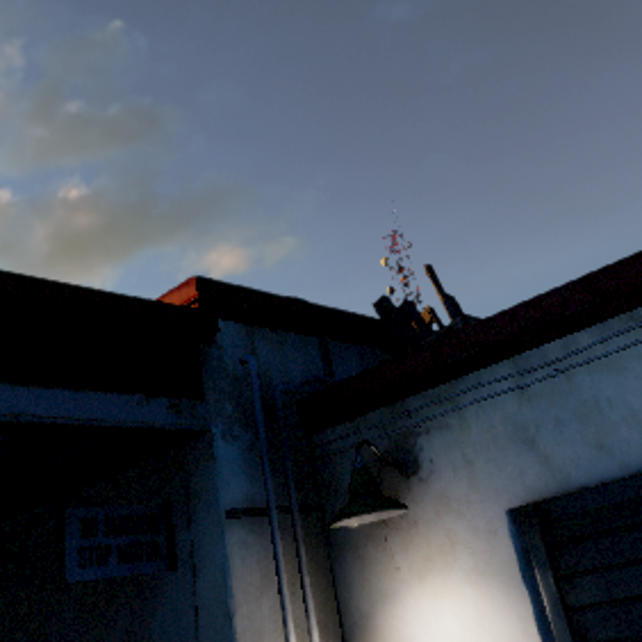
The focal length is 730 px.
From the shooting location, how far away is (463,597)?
4.54 m

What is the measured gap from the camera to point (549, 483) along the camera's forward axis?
4.25 metres

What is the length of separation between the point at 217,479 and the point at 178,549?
54 cm

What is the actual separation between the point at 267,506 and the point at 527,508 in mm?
1584

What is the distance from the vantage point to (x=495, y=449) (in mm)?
4497

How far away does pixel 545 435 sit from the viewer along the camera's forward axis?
4.30m

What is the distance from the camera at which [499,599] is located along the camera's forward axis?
4381 mm

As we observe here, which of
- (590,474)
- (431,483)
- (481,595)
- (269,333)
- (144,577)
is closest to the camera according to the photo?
(590,474)

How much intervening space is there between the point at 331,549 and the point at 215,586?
3.02 feet

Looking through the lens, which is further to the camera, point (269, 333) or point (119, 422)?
point (269, 333)

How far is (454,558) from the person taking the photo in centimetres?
460

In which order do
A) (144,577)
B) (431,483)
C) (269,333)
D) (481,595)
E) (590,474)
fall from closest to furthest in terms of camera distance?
(590,474), (481,595), (431,483), (144,577), (269,333)

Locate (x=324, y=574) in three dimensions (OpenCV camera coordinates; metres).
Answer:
(0.02, 1.62, 5.15)

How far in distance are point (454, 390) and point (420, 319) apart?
7.14ft

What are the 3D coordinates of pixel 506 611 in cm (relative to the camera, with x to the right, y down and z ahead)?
(103, 156, 435)

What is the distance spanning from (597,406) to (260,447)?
2.12 meters

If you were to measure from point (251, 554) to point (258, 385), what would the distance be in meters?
1.04

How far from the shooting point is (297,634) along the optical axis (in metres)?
4.81

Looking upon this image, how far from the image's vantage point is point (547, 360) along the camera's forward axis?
14.2 ft

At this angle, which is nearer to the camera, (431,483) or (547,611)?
(547,611)

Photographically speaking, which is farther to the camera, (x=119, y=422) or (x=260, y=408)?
(x=260, y=408)

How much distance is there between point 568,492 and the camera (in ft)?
13.7

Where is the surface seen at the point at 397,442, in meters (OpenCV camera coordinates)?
(0.50, 0.76, 4.97)
